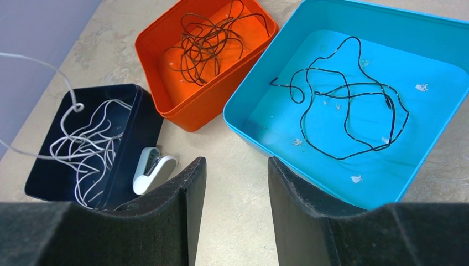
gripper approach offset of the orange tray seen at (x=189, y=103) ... 0.14 m
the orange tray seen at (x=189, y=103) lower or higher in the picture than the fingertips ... higher
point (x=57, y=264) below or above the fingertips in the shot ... below
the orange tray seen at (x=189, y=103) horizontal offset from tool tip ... 0.06 m to the left
